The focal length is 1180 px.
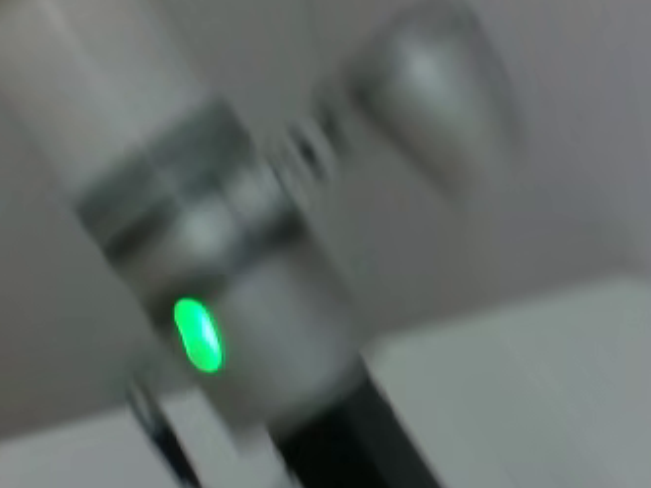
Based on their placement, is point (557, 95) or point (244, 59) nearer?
point (557, 95)

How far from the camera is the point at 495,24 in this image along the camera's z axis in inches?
35.45

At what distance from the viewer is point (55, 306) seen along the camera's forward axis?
4.297 ft

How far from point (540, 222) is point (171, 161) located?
604mm

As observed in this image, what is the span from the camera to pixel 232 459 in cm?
72.2

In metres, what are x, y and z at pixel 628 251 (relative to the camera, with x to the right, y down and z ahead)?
(0.208, 0.005, 0.807)

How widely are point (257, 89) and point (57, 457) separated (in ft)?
2.05

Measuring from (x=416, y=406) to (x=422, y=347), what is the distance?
0.07m

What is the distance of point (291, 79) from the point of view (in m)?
1.29

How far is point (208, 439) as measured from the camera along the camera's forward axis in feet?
2.44

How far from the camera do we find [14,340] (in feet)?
4.33

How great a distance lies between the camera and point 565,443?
26.61 inches

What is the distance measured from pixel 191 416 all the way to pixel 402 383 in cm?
14.0

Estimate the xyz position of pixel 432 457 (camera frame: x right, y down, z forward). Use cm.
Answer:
(6.2, 12.4, 68.1)

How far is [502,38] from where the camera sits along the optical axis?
2.940 ft

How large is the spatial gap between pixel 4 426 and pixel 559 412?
0.84m

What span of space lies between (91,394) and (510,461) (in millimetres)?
790

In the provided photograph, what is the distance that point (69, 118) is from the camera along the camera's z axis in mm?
360

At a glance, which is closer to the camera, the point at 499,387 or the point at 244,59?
the point at 499,387

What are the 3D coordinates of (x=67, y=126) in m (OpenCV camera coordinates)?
(-0.076, -0.035, 0.361)
